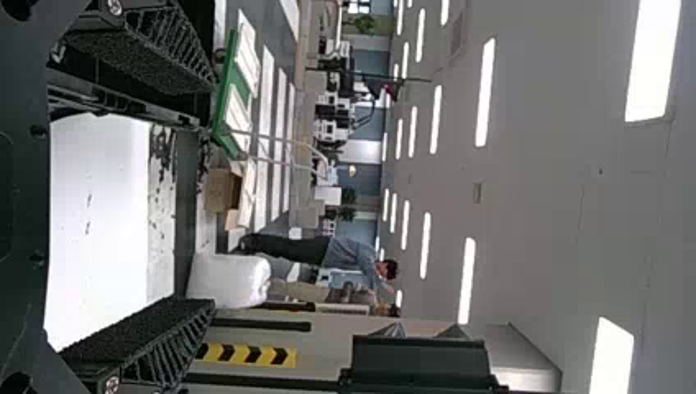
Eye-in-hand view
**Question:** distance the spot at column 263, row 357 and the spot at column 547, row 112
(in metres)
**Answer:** approx 3.009 metres

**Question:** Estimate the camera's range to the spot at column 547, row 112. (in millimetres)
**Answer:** I'd estimate 3019 millimetres.

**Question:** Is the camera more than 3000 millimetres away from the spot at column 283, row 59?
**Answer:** Yep.

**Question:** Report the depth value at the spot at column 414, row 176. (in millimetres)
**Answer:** 8803 millimetres or so.

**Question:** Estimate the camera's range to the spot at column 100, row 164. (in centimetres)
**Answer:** 47.9 centimetres from the camera.

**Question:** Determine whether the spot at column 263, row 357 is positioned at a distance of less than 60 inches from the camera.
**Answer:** Nope.

